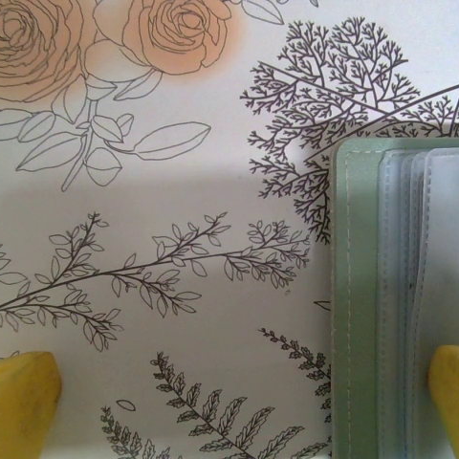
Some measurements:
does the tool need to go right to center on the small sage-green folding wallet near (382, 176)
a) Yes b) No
a
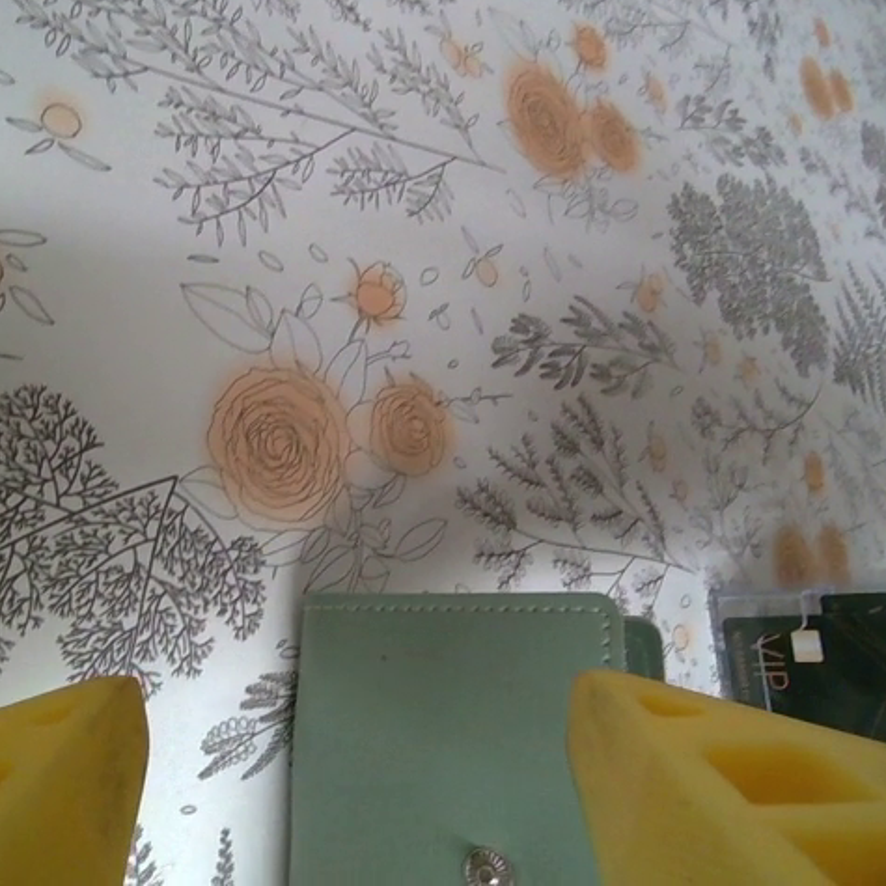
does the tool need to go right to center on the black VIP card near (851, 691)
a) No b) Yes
b
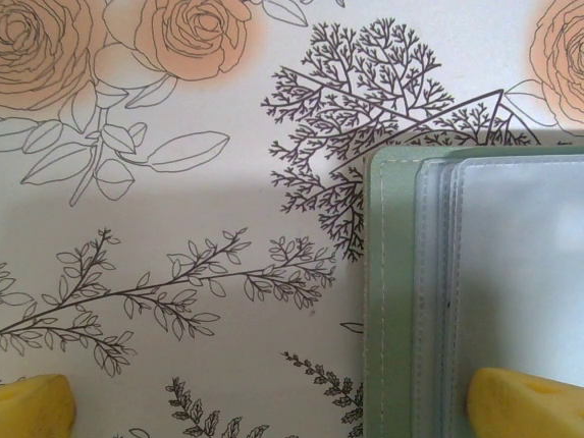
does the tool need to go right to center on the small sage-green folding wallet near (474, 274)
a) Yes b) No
a
